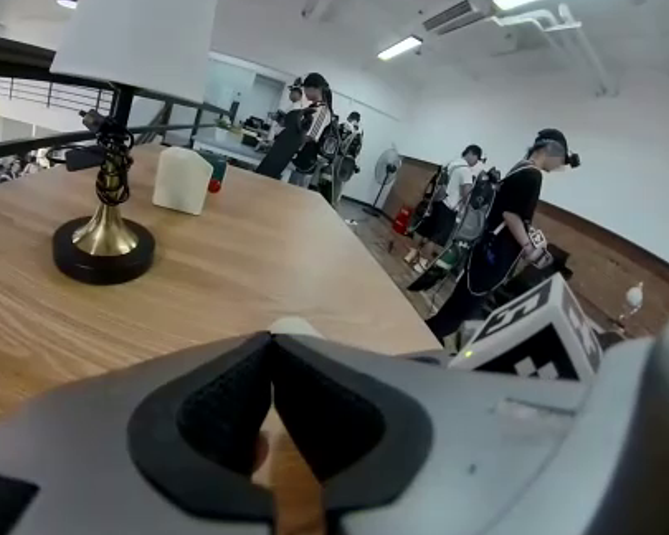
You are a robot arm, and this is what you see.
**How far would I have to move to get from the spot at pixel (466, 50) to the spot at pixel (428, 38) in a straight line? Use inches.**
25.1

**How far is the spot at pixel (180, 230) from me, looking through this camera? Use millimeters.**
357

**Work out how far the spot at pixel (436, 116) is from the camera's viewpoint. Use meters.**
4.207

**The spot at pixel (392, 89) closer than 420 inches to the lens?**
yes

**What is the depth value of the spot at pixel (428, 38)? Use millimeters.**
3062

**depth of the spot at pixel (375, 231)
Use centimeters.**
409.9

